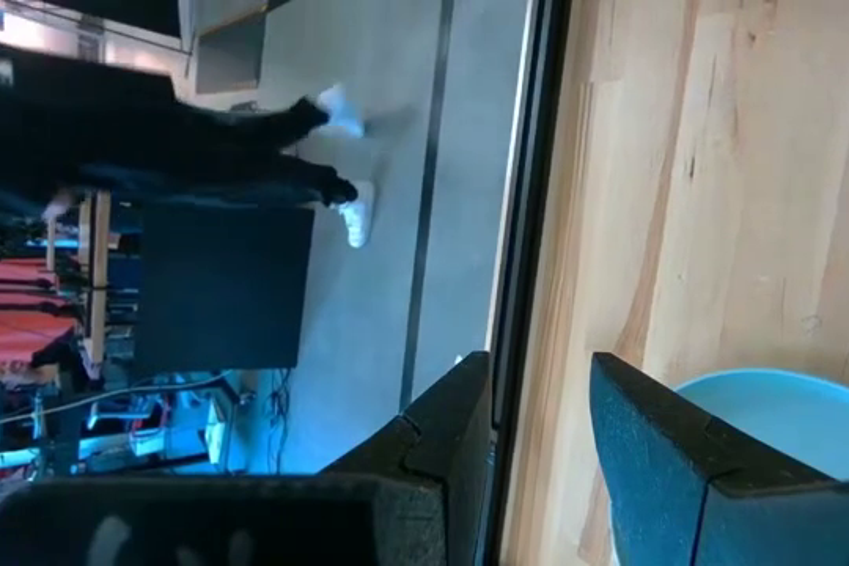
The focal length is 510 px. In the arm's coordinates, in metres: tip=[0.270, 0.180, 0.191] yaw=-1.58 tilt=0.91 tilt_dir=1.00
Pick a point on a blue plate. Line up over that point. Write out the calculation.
Blue plate: pixel (823, 423)
Going straight down, the gripper lands at: (830, 349)
Gap right in the image ≈ -0.004 m
Gap up in the image ≈ -0.035 m
Image right, in the arm's axes = (cos(yaw), sin(yaw)) = (cos(-1.58), sin(-1.58)) = (-0.009, -1.000)
Image up, in the arm's axes = (-sin(yaw), cos(yaw)) = (1.000, -0.009)
Move = gap right × image right + gap up × image up = -0.004 × (-0.009, -1.000) + (-0.035) × (1.000, -0.009) = (-0.035, 0.004) m
New position = tip + move = (0.270, 0.180) + (-0.035, 0.004) = (0.235, 0.184) m
Length of the move = √((-0.035)² + 0.004²) = 0.035 m
Lined up to begin with (within 0.02 m)? 0.035 ≥ 0.02, so no
